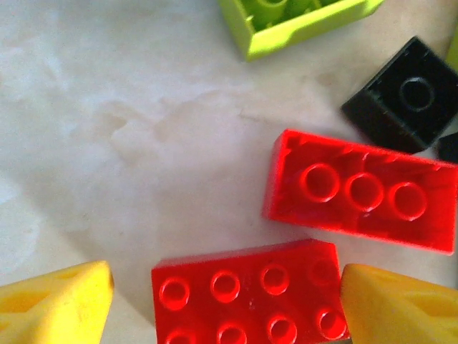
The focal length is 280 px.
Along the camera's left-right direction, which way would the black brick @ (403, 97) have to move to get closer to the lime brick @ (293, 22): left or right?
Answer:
Left.
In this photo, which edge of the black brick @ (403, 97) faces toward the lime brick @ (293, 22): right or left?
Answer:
Left.
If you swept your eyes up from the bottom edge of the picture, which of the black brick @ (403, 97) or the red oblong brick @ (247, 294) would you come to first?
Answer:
The red oblong brick.
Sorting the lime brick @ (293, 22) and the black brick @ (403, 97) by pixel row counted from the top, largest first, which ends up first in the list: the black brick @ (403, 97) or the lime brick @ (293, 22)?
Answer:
The black brick.
